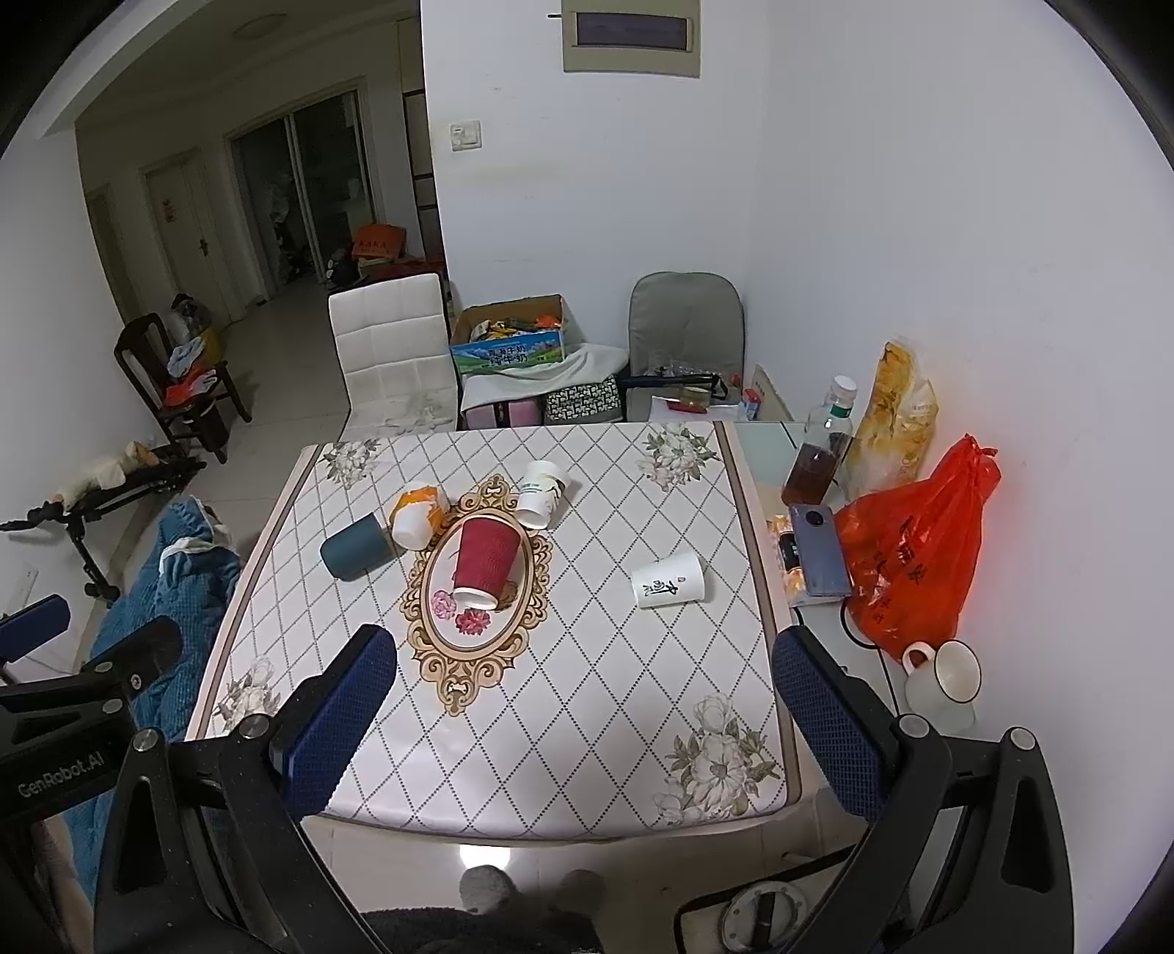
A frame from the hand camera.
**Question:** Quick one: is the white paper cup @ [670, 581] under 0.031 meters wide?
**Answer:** no

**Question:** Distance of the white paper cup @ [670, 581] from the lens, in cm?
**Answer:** around 58.4 centimeters

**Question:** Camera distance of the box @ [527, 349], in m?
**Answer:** around 1.312 meters

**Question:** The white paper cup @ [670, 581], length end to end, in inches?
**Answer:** around 3.8 inches

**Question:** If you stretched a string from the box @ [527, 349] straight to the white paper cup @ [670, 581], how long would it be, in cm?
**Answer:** around 96.2 centimeters

